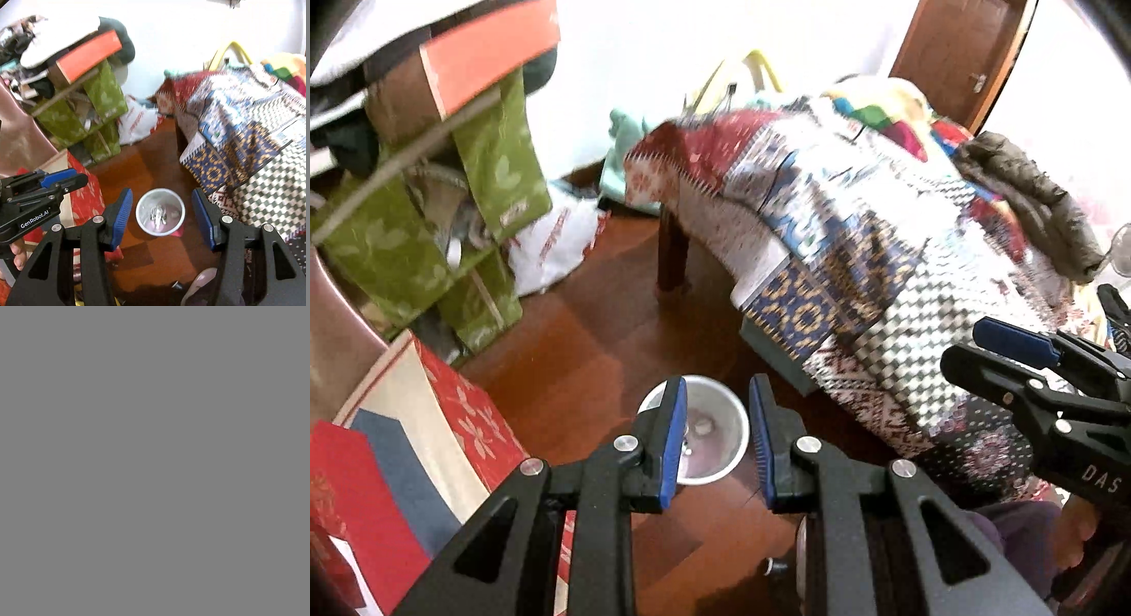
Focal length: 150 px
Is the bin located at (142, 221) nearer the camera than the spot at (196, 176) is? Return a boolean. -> False
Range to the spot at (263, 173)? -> Roughly 26.0 centimeters from the viewpoint.
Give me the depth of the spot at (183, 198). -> About 71.4 centimeters.
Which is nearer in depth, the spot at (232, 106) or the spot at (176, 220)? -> It's the spot at (232, 106).
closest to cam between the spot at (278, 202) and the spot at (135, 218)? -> Pretty sure it's the spot at (278, 202).
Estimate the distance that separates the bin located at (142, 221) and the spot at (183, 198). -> About 27.1 centimeters.
